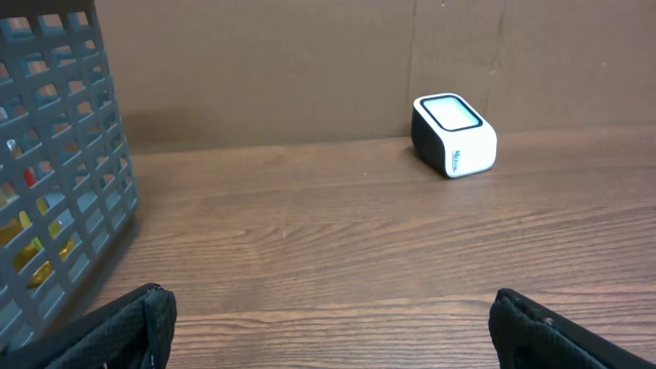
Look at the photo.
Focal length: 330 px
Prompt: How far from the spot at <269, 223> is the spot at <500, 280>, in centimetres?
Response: It's about 26.0 centimetres.

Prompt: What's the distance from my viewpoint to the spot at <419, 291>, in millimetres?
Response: It's 310 millimetres away.

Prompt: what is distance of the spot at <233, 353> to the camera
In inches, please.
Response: Roughly 10.4 inches from the viewpoint.

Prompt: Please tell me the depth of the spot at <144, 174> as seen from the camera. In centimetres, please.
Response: Estimated at 54.3 centimetres.

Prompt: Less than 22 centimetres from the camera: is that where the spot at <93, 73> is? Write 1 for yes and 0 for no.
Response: 0

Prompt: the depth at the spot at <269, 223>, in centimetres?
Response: It's about 41.2 centimetres away.

